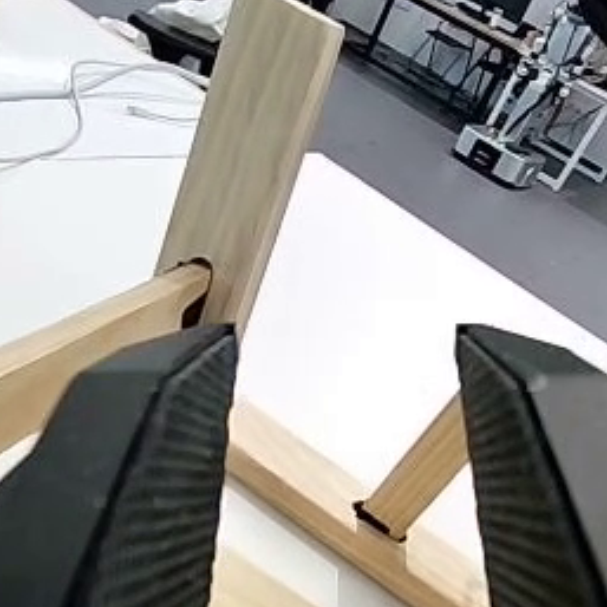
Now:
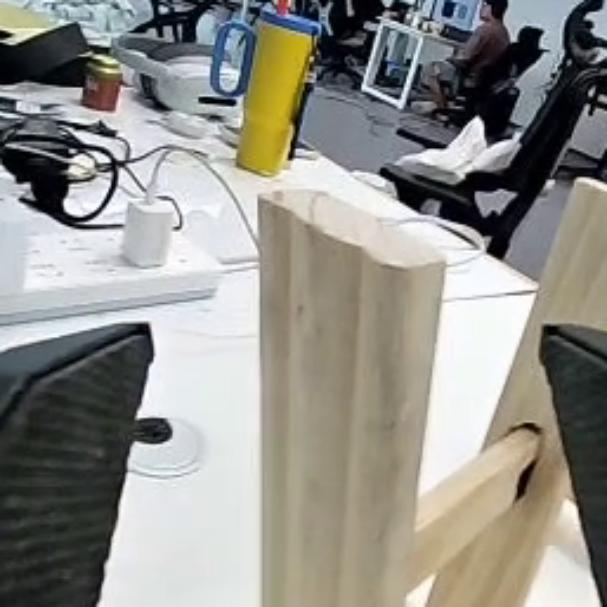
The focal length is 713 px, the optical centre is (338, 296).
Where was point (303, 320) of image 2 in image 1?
out of view
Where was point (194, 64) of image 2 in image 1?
out of view
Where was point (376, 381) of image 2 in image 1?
out of view
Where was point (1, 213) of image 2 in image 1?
out of view
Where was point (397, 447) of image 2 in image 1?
out of view
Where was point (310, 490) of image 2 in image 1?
out of view
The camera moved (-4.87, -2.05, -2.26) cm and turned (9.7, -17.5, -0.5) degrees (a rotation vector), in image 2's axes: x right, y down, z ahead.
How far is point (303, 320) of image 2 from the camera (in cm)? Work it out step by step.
Match in image 1: out of view, so can't triangulate
Depth by eye ≈ 14.6 cm
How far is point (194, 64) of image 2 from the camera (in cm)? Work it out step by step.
Match in image 1: out of view, so can't triangulate
Depth by eye ≈ 116.3 cm
